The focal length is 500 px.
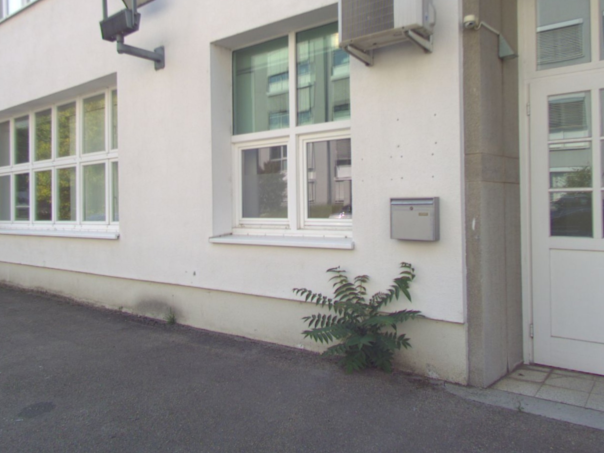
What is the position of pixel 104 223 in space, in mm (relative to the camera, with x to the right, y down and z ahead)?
(-2890, -41, 7094)

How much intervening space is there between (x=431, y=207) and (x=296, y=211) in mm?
1629

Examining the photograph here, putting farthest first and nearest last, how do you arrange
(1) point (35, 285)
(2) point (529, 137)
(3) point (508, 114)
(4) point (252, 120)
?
(1) point (35, 285) → (4) point (252, 120) → (2) point (529, 137) → (3) point (508, 114)

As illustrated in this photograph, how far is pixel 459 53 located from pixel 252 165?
9.18 feet

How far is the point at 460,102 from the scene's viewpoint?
3759 millimetres

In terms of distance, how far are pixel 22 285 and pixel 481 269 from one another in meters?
7.46

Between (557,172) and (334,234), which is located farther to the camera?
(334,234)

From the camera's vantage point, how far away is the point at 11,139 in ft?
29.0

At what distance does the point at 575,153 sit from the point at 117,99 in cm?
602

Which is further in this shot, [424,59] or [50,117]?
[50,117]

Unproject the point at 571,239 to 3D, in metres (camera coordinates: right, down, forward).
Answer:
(2.12, 0.10, 4.17)

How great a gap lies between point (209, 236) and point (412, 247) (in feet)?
7.49

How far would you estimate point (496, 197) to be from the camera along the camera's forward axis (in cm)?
389

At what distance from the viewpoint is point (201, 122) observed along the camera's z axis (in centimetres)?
539

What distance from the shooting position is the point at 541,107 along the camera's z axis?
167 inches

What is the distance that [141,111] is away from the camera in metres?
5.99

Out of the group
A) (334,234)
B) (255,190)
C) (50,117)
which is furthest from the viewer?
(50,117)

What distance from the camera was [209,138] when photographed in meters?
5.30

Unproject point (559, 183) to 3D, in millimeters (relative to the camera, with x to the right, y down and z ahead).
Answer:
(2070, -343, 4221)

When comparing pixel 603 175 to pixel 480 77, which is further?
pixel 603 175

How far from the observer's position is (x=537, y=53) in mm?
4258

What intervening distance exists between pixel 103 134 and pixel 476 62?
5815 mm

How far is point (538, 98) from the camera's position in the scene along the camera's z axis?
14.0 ft
